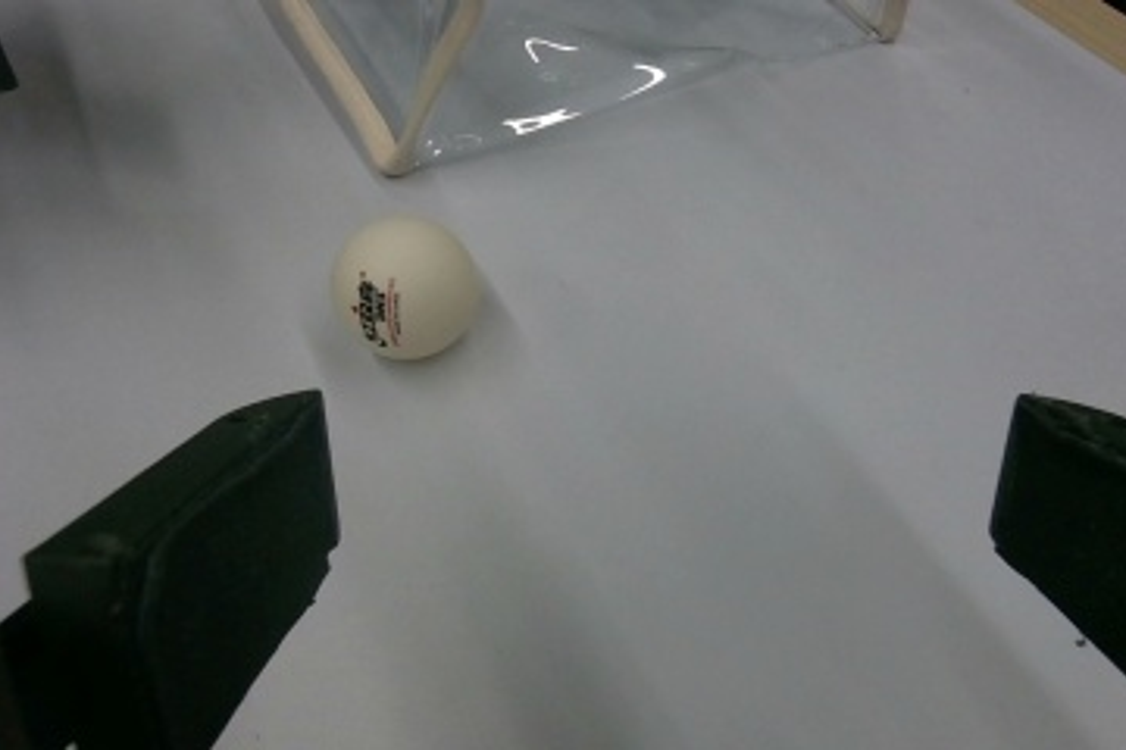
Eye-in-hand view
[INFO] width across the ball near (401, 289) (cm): 3.8
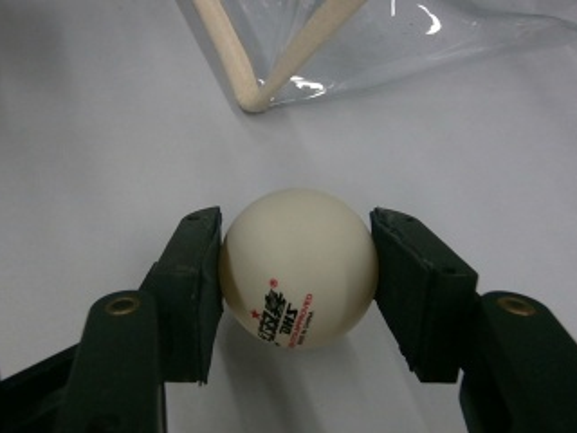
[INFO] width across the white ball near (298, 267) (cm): 3.2
